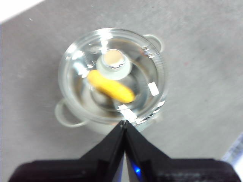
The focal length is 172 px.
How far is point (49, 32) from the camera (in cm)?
60.4
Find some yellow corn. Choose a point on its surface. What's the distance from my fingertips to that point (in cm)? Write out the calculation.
Where the fingertips would meet: pixel (125, 132), depth ≈ 12.3 cm
Yellow corn: pixel (111, 86), depth ≈ 43.7 cm
Forward = object depth - fingertip depth = 43.7 - 12.3 = 31.4 cm
Right of the fingertips ≈ -3.5 cm
Down from the fingertips ≈ -4.1 cm
Straight-line distance = √(forward² + right² + down²) = √(31.4² + (-3.5)² + (-4.1)²) = 31.9 cm
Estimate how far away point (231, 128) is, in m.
0.487
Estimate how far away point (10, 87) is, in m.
0.523
